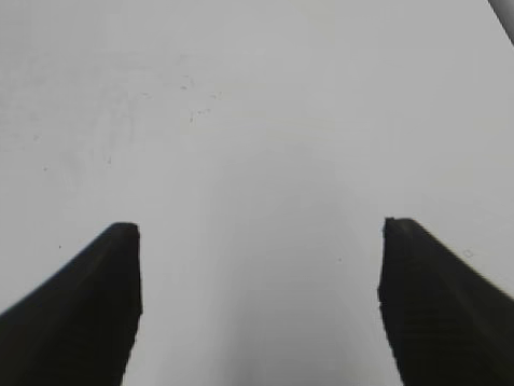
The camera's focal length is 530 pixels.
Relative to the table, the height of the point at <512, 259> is 0.000 m.
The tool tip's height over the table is 0.235 m.
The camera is 0.347 m above the table.
